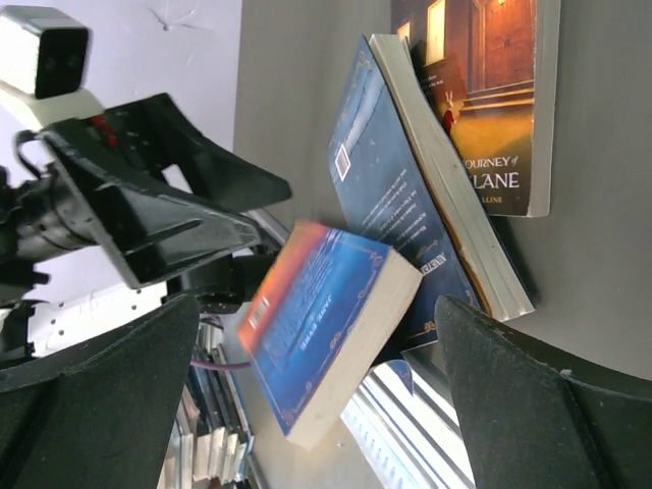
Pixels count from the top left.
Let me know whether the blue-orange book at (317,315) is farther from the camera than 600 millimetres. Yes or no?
no
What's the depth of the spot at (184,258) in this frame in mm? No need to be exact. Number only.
240
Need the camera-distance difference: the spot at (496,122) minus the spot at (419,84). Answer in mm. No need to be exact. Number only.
-46
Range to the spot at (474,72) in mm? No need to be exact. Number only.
245
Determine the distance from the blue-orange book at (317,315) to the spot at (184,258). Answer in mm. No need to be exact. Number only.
120
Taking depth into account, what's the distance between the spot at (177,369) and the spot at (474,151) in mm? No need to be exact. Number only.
213
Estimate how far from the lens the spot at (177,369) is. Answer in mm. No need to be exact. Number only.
127
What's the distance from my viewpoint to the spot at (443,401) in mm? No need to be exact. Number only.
308
